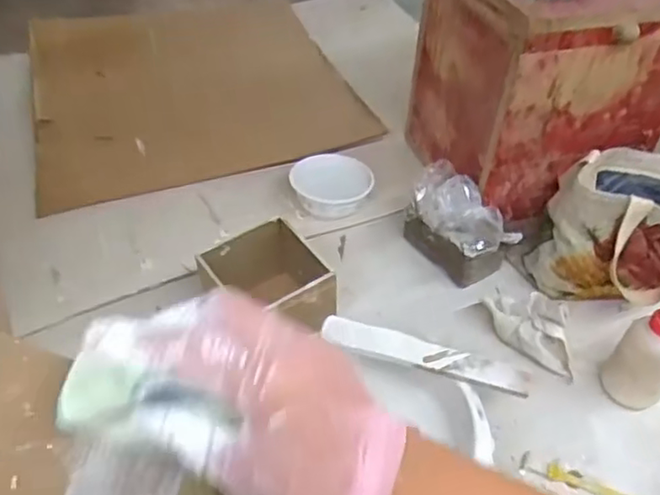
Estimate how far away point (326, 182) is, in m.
0.86
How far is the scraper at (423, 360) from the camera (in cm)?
60.9
